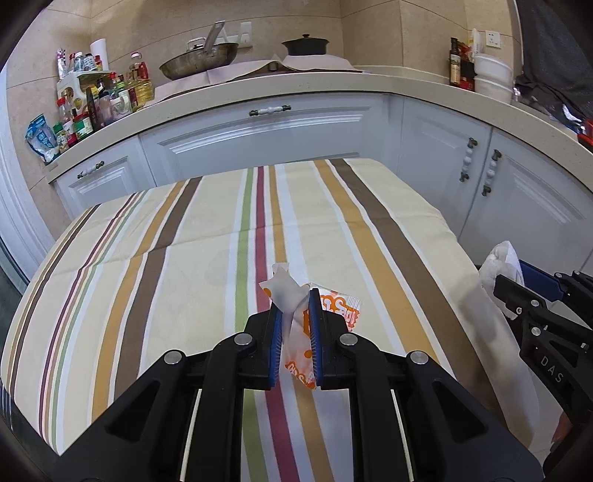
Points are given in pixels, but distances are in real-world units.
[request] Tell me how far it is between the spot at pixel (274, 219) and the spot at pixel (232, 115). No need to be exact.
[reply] about 44 cm
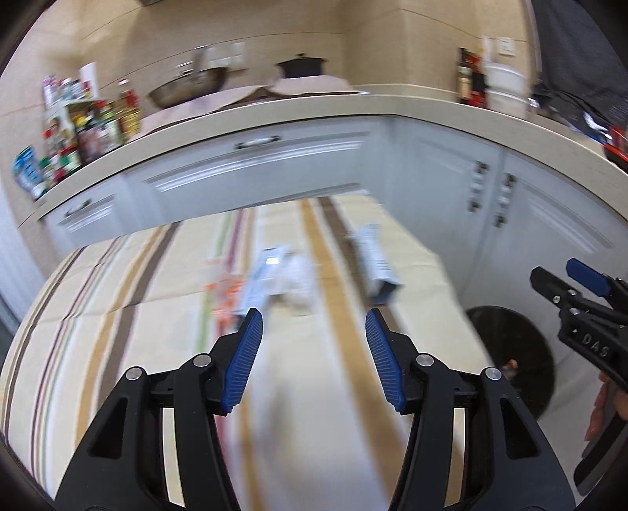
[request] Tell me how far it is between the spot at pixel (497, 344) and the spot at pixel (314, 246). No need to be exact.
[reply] about 45 cm
